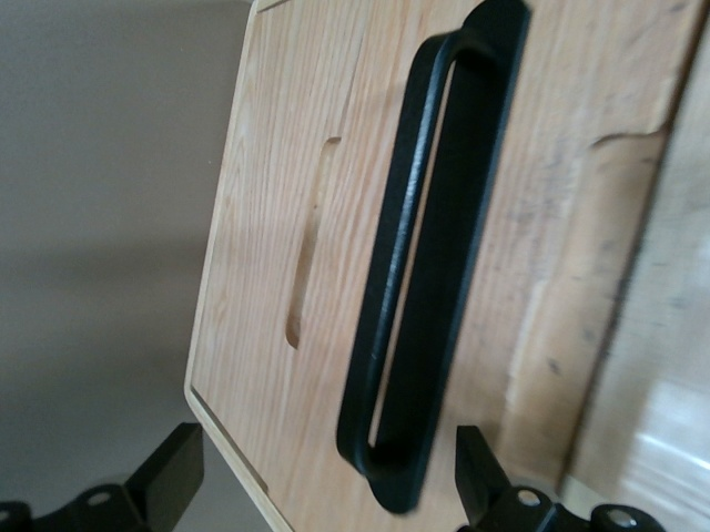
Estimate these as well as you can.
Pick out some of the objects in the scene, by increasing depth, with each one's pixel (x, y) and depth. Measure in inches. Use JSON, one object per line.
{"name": "wooden board", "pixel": [645, 440], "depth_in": 4.5}
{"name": "black door handle", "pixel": [459, 89], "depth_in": 6.1}
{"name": "wooden board", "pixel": [318, 93], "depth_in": 9.7}

